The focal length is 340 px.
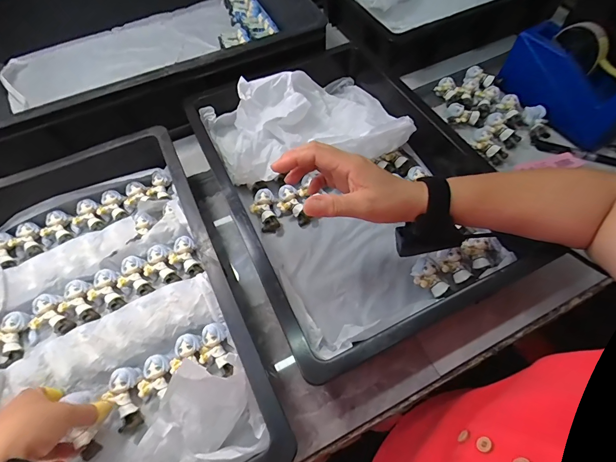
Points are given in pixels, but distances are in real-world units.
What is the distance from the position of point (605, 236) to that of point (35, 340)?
622 millimetres

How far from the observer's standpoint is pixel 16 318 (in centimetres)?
40.0

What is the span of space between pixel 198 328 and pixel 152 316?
2.22 inches

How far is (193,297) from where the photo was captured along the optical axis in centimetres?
39.9

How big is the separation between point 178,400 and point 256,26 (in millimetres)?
675

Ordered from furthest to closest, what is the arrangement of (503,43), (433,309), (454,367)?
(503,43), (454,367), (433,309)

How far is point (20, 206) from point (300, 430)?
18.54 inches

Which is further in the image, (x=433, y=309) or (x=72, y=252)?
(x=72, y=252)

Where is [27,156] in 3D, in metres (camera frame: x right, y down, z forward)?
(-0.414, -0.110, 0.497)

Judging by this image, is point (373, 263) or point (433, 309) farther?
point (373, 263)

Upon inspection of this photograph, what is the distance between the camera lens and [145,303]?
40.2cm

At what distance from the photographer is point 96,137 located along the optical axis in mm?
512

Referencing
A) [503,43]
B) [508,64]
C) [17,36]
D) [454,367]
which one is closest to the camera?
[454,367]

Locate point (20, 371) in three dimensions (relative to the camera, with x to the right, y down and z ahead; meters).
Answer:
(-0.308, 0.151, 0.360)

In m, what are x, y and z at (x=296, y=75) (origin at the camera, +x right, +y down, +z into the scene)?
(-0.017, -0.227, 0.491)

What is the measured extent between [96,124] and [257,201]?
0.885 ft

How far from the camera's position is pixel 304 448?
0.348 metres

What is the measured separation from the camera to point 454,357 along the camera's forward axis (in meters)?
0.385

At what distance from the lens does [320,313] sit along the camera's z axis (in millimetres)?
409

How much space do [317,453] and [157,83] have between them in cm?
52.2

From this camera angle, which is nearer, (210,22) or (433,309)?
(433,309)

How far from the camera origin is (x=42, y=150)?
498 mm

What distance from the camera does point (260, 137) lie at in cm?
50.7
